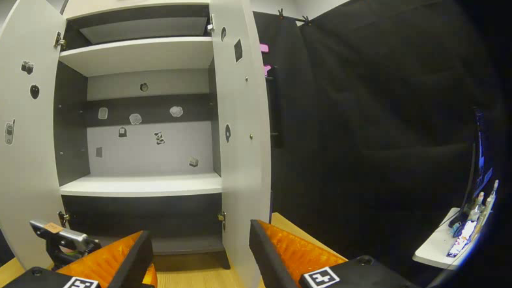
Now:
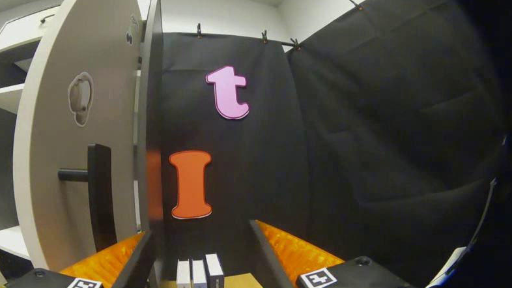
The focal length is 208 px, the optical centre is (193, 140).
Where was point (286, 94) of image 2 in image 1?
[301, 61]
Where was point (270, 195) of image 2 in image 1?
[291, 140]
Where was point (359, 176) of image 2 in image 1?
[360, 126]
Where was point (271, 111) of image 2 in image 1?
[289, 73]
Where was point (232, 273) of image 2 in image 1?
hidden
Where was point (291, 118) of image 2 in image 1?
[305, 80]
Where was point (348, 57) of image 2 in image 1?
[351, 35]
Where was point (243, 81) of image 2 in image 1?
[266, 48]
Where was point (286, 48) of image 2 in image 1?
[298, 23]
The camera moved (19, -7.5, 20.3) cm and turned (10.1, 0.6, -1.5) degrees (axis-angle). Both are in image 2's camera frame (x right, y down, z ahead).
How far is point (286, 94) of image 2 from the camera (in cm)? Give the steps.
In image 1: (301, 61)
Lens distortion: too large to triangulate
Depth by eye ≈ 91.2 cm
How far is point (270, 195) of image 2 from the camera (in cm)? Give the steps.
In image 1: (291, 140)
Lens distortion: too large to triangulate
Depth by eye ≈ 81.1 cm
